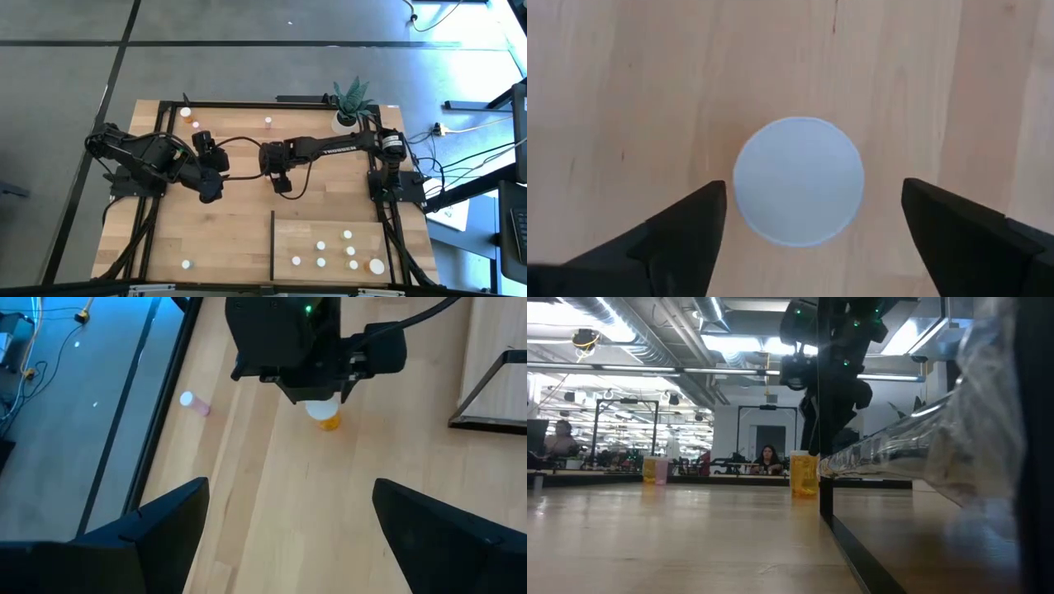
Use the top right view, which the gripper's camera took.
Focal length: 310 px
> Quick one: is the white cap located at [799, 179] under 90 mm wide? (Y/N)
Y
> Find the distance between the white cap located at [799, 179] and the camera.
107 mm
